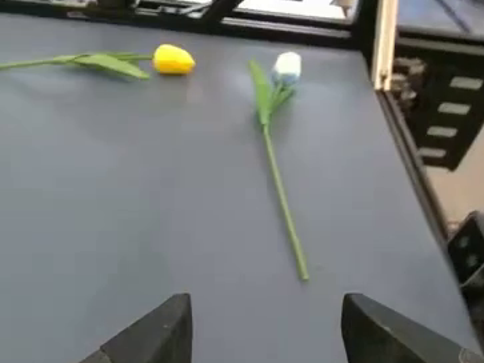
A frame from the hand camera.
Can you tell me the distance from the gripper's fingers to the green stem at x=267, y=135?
36.8cm
